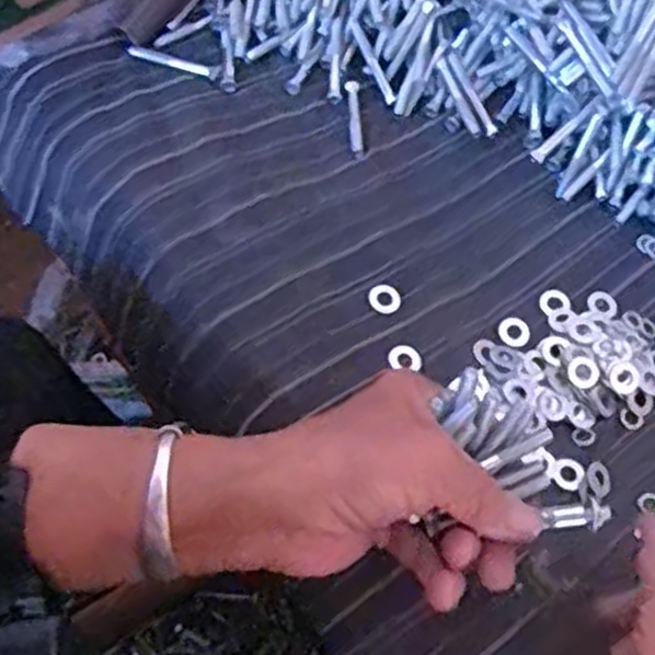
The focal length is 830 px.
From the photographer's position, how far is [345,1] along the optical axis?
1.713 feet

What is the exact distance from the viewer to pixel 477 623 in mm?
747

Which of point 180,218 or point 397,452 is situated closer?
point 397,452

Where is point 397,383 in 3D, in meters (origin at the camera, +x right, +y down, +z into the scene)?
(0.030, 0.023, 0.346)

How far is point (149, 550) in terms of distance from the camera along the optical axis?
31.3 cm

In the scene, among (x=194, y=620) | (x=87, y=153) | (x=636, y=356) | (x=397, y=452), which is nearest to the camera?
(x=397, y=452)

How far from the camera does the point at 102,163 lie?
479mm

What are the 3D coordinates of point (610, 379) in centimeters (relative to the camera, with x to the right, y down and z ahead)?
(15.0, 2.7, 43.0)

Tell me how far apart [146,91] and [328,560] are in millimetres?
302

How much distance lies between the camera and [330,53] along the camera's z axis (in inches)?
20.49

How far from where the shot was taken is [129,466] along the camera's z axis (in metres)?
0.314

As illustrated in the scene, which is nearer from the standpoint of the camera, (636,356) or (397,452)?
(397,452)

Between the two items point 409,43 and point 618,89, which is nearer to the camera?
point 618,89

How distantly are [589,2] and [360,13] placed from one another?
0.142m

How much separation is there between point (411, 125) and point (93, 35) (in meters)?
0.200

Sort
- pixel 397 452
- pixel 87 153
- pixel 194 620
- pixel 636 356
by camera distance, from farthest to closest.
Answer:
pixel 194 620
pixel 87 153
pixel 636 356
pixel 397 452

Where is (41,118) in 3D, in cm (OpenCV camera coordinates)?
(-16.9, -12.5, 50.2)

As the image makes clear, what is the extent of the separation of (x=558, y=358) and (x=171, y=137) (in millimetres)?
248

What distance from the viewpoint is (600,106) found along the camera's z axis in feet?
1.547

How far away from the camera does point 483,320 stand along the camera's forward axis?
447 millimetres

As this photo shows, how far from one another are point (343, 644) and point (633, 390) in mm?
425

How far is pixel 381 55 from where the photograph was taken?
52.0cm

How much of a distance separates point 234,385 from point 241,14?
9.65 inches
